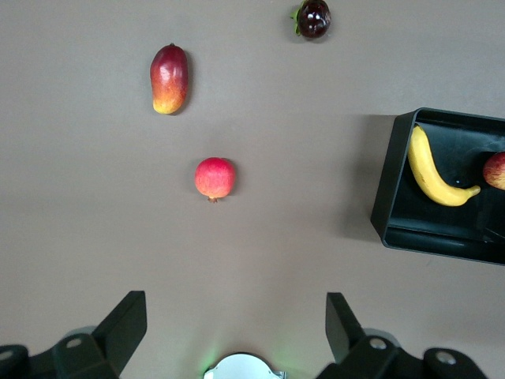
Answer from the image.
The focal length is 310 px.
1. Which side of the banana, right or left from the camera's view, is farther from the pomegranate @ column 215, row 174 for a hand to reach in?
Right.
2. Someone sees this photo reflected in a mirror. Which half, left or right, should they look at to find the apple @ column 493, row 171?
Left.
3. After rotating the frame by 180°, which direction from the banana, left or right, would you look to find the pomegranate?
Right.
